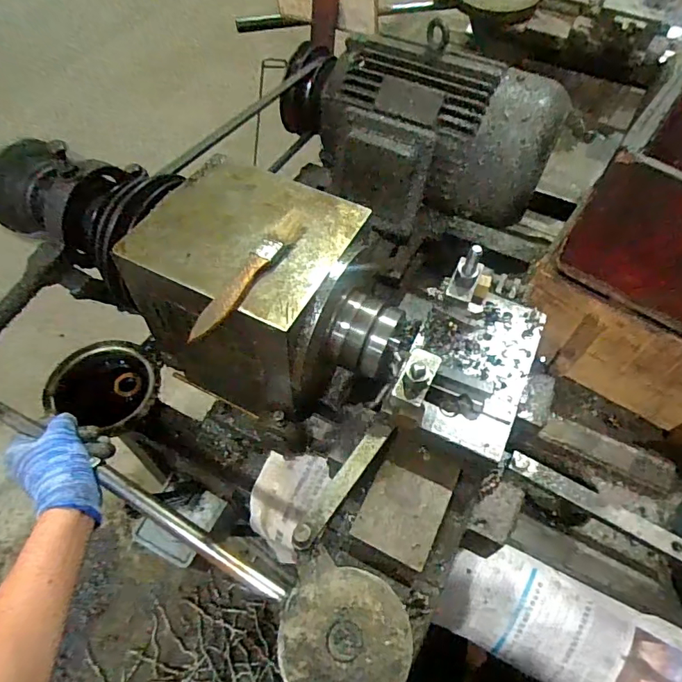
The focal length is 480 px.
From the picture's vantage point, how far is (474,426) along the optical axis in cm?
43.3

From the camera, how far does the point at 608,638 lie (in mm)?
487

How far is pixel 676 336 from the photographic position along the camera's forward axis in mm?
545

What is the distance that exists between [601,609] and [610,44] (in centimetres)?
99.0

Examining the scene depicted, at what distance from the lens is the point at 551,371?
2.228 feet

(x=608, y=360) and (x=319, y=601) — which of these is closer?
(x=319, y=601)

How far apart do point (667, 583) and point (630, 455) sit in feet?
0.39

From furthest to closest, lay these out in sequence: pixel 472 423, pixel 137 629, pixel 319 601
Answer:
1. pixel 137 629
2. pixel 472 423
3. pixel 319 601

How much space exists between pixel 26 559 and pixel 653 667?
1.898ft

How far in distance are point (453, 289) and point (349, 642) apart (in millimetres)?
316

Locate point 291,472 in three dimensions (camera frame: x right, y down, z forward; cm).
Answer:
(-6.1, 16.1, 59.0)

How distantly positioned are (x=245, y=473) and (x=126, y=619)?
0.80m

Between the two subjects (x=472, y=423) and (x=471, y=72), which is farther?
(x=471, y=72)

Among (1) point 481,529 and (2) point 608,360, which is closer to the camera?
(1) point 481,529

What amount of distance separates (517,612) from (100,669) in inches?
39.98

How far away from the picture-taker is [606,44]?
93.9cm

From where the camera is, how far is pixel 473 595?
0.52 m

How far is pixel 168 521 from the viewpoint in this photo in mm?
417

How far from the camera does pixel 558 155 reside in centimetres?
101.5

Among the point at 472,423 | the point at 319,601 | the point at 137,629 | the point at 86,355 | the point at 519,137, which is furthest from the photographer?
the point at 137,629

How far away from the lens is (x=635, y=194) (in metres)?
0.47

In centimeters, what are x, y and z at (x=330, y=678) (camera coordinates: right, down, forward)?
(-0.7, 24.5, 35.0)

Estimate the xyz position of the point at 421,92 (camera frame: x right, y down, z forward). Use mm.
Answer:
(100, -307, 596)
